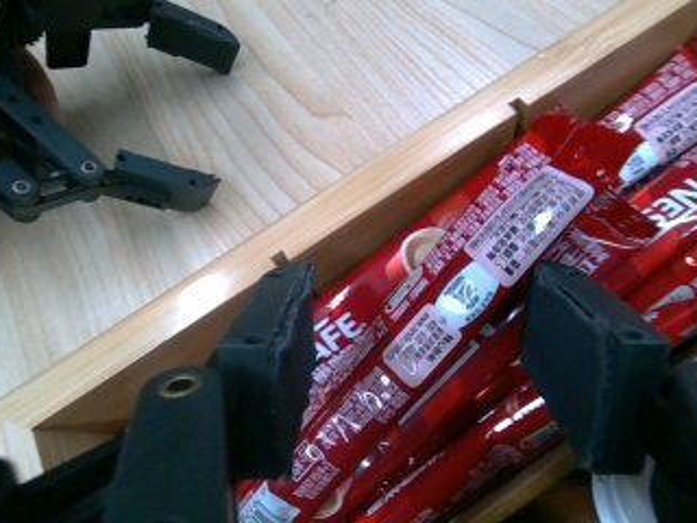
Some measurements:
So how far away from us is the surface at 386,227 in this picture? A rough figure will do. About 121 mm.
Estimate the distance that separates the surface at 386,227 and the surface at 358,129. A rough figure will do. About 106 mm.
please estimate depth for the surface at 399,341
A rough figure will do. About 113 mm.
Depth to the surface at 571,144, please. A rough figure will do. About 108 mm.
